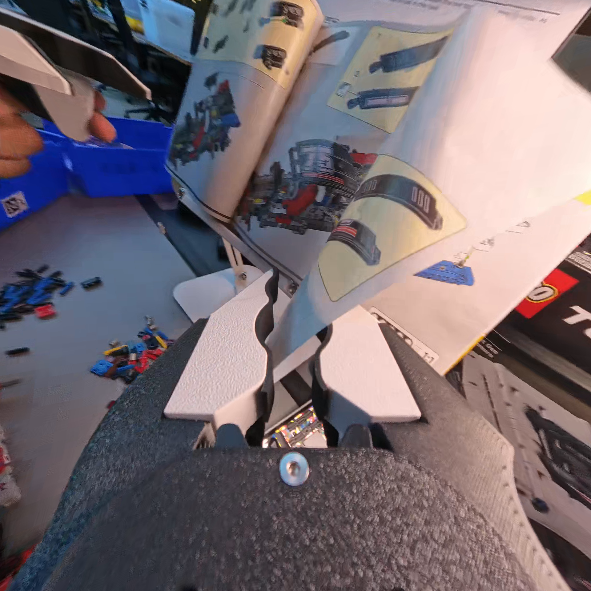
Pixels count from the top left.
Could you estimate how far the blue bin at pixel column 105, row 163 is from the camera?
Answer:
Approximately 0.491m.
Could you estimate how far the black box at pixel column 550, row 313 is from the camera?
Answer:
Approximately 0.186m.
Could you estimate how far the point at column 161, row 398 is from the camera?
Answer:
Approximately 0.067m.
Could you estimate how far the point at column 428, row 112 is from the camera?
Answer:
Approximately 0.096m.
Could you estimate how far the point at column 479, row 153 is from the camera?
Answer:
Approximately 0.089m.
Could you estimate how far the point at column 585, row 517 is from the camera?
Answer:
Approximately 0.189m.
